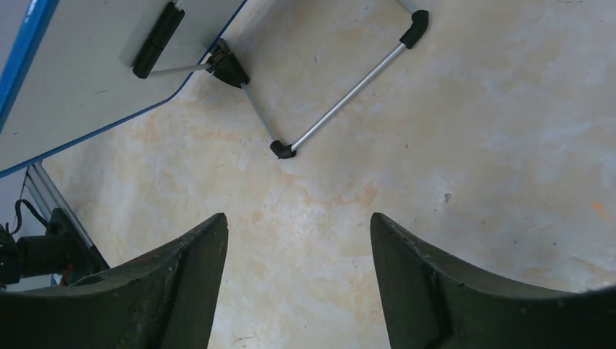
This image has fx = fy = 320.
> Would the point located at (x=73, y=73) be farther from the viewpoint than the spot at pixel (x=53, y=243)?
No
> Find the distance between the spot at pixel (x=474, y=22) and the camera. In mm, please. Digits only.
202
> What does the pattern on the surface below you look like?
Mottled cream and tan, like stone
> What's the depth of the spot at pixel (x=73, y=208) in this frame, in mm? Digits only.
541
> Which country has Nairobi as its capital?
Kenya
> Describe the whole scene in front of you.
Two dark gripper fingers reach over a mottled beige surface. Beyond them, thin silver rods joined by black fittings lie at angles, next to a pale panel with a blue edge. Some dark objects and a strip of metal can be seen at the lower left.
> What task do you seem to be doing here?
Unclear; perhaps handling the jointed metal frame
